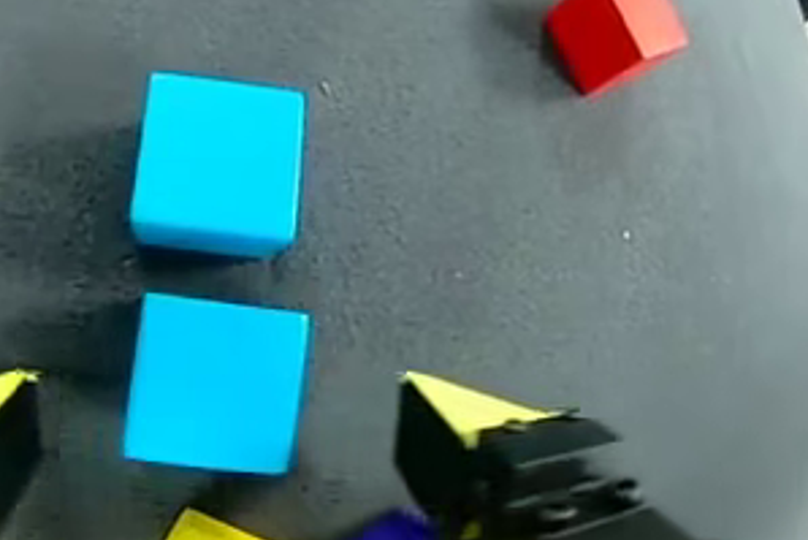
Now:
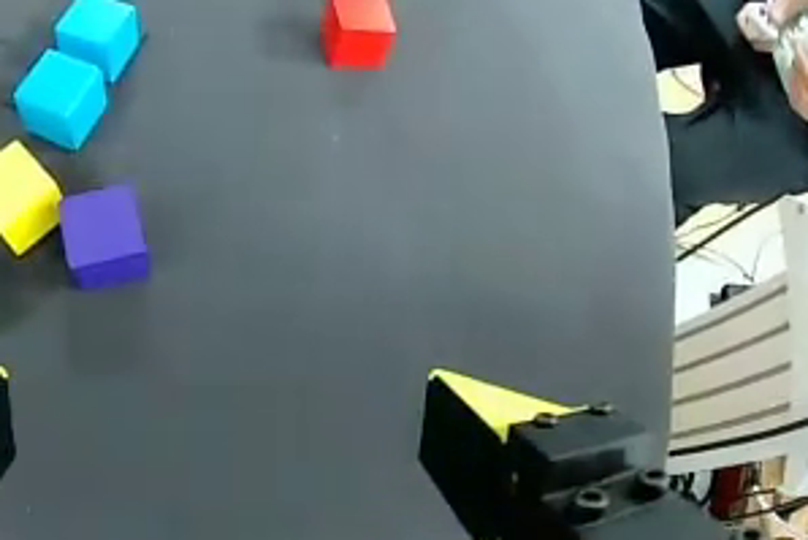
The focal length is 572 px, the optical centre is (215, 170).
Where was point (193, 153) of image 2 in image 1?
[465, 351]
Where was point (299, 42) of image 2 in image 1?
[531, 54]
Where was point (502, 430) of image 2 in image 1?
on the gripper
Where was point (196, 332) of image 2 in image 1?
out of view
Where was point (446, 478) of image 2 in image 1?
on the gripper
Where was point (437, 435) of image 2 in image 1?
on the gripper
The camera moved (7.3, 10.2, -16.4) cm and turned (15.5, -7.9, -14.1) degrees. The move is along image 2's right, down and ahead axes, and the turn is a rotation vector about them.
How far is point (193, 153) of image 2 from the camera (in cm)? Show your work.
Same point in image 1: (465, 351)
Lens distortion: too large to triangulate
Estimated depth: about 26.7 cm
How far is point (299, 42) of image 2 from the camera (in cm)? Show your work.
Same point in image 1: (531, 54)
Lens distortion: too large to triangulate
Estimated depth: about 30.5 cm
